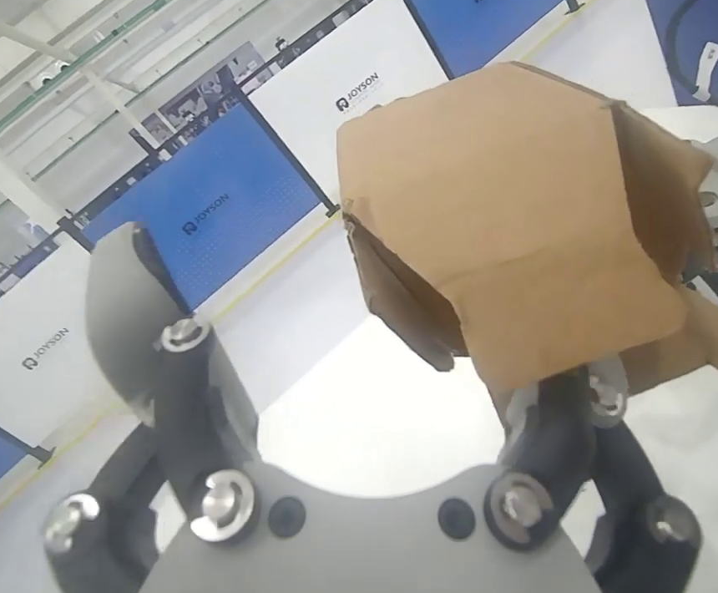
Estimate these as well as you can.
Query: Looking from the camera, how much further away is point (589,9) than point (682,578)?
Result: 2.95m
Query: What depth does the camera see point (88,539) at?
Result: 0.08m
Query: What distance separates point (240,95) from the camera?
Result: 2.76m
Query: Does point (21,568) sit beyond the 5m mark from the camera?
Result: no
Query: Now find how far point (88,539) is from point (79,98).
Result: 5.64m
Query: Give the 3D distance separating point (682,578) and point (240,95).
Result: 3.21m
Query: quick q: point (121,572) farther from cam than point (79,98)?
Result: no
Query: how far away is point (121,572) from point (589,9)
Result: 4.39m
